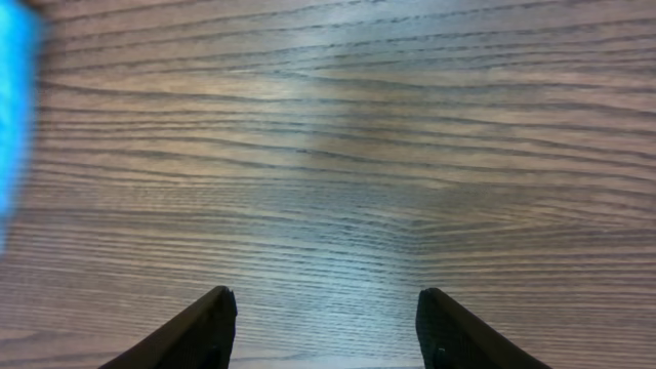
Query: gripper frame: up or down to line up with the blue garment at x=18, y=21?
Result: Up.
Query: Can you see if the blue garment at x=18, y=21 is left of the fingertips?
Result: Yes.
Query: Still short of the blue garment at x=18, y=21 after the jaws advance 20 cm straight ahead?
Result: No.
